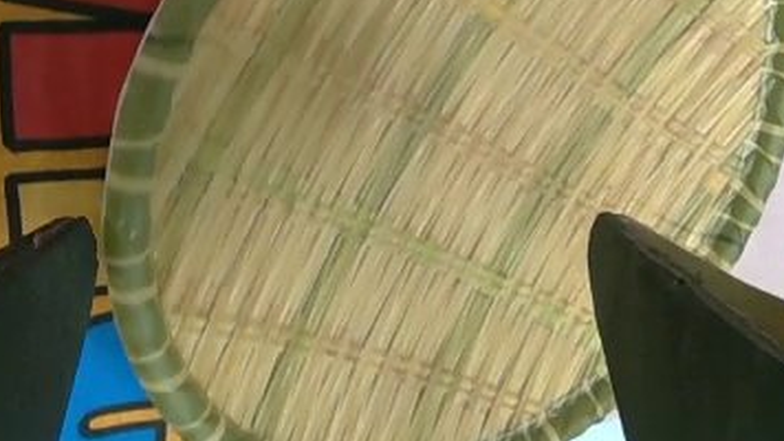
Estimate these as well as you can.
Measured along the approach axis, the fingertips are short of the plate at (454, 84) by 4.6 centimeters.
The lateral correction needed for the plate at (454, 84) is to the right.
